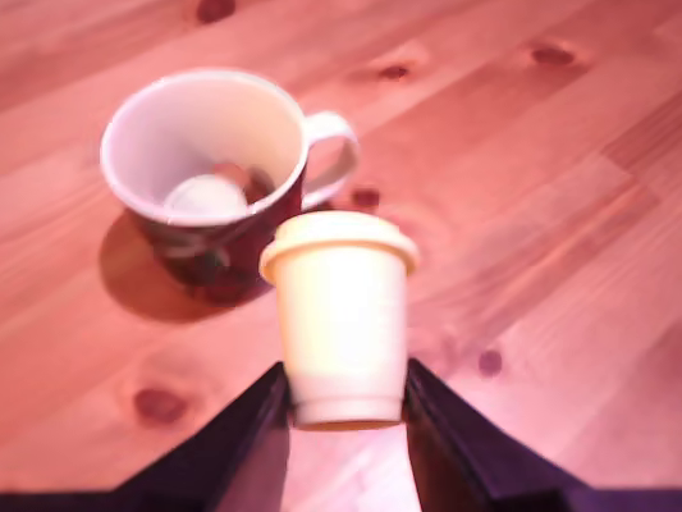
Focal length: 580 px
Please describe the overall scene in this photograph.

A gripper with dark fingers holds a small, pale yellow object shaped like a lidded takeaway cup above a wooden surface with visible knots. Behind it stands a mug with a dark exterior and a white interior, containing a whitish item and some brownish items. The image is slightly blurred and has a reddish tint.

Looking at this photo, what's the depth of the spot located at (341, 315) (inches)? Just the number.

4.6

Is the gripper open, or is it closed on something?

The gripper is closed on a pale, lidded cup-shaped object.

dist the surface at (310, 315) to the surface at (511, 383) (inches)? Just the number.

6.9

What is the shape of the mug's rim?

Round

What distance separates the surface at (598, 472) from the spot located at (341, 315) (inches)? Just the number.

7.3

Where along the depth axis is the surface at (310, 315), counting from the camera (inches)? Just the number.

4.7

